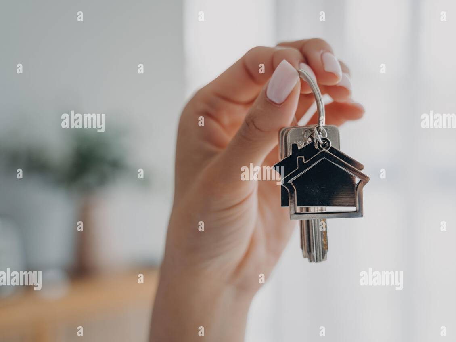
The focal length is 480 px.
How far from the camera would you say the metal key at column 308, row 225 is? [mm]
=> Roughly 220 mm.
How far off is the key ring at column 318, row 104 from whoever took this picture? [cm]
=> Roughly 21.0 cm.
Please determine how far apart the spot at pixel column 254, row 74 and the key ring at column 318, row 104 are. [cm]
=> Roughly 6.8 cm.
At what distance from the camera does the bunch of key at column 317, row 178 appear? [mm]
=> Roughly 203 mm.
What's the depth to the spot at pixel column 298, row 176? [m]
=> Roughly 0.202 m.
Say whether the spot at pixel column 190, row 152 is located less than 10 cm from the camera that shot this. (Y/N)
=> N.
